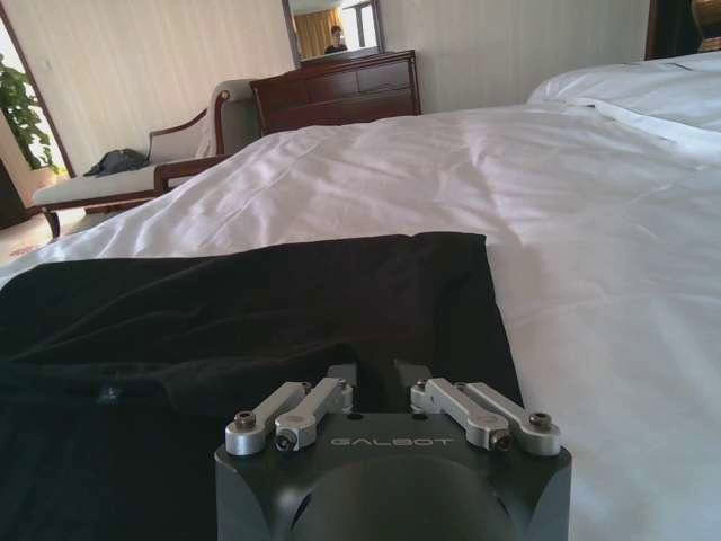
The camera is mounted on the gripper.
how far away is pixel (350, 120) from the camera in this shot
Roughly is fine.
310 cm.
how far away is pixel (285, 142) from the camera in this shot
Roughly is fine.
145 cm.
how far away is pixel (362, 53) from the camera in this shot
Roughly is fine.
334 cm.
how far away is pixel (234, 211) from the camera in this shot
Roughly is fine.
72 cm.
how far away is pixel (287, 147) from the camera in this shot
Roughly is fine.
125 cm.
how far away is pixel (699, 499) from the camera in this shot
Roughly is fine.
20 cm.
